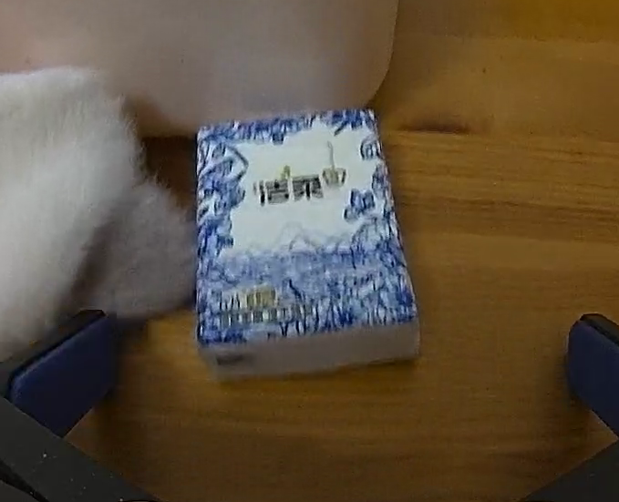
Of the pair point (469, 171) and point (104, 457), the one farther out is point (469, 171).
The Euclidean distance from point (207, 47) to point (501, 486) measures 11.9 cm.
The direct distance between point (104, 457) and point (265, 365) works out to 4.2 cm.
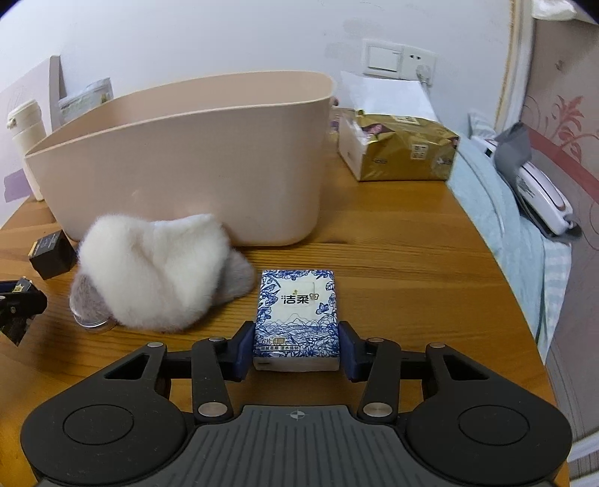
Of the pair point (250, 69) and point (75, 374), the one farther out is point (250, 69).
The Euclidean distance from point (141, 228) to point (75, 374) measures 11.8 cm.
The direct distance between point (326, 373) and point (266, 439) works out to 11.1 cm.
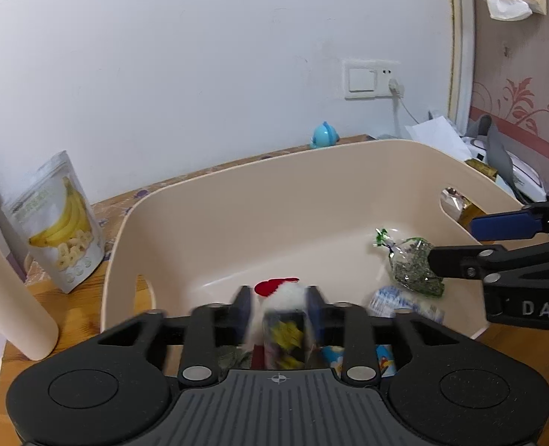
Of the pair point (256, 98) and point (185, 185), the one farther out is point (256, 98).
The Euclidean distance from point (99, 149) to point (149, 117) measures 11.3 cm.
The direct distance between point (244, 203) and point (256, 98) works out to 32.1 cm.
